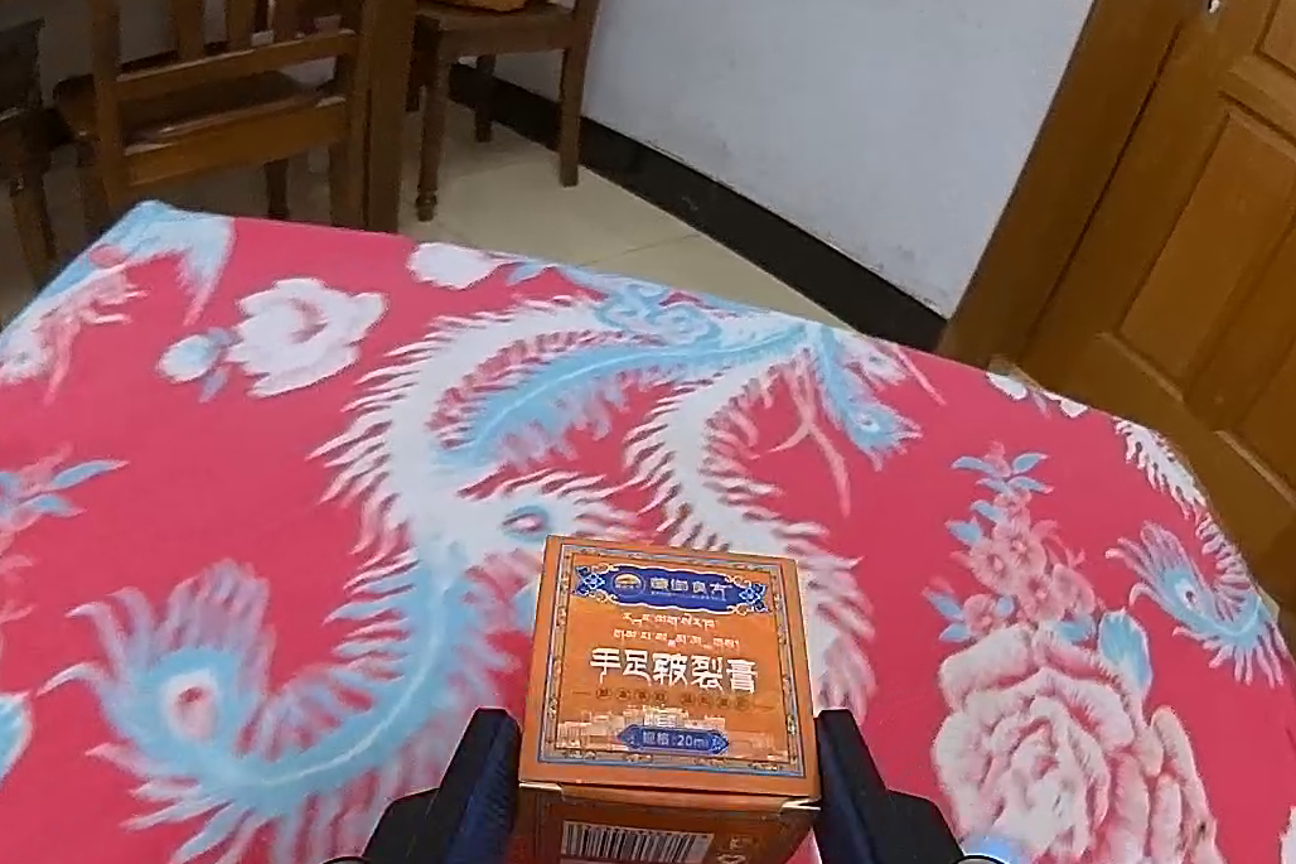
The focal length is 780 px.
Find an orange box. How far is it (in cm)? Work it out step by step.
Pixel: (670, 761)
Edges: (527, 703), (812, 729)
Span in the image = √((812 - 527)² + (729 - 703)²) = 286 px
Actual span ≈ 4.3 cm
Depth = focal length × actual span / span in the image = 780 × 4.3 / 286 = 11.7 cm
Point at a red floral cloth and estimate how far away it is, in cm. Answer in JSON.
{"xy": [193, 579], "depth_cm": 18.2}
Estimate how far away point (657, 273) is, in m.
1.465
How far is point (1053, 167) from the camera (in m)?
1.054
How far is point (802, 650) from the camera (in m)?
0.125
